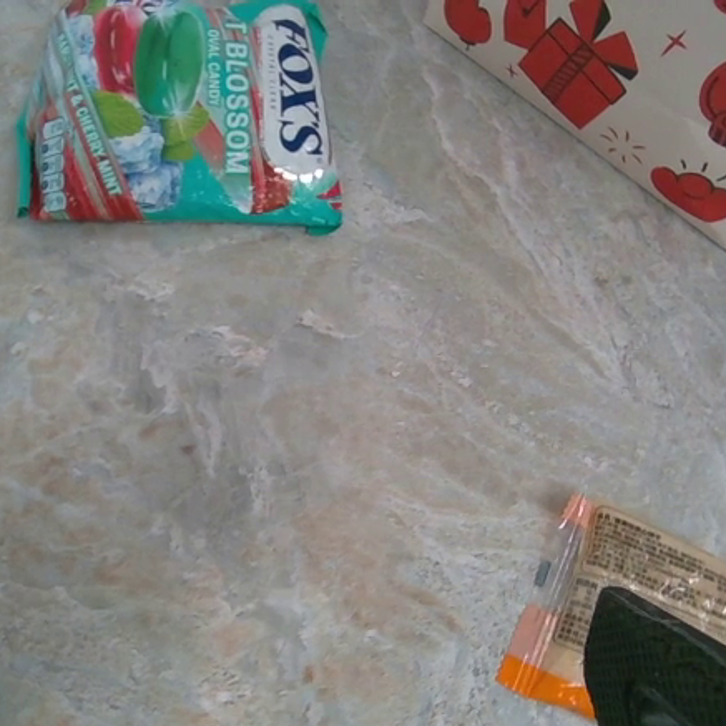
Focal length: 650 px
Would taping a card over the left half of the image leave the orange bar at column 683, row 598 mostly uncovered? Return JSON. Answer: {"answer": "yes"}
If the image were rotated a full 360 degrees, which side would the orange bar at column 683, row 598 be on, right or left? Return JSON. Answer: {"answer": "right"}
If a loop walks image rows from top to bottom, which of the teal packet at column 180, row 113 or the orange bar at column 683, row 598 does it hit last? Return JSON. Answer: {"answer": "the orange bar"}
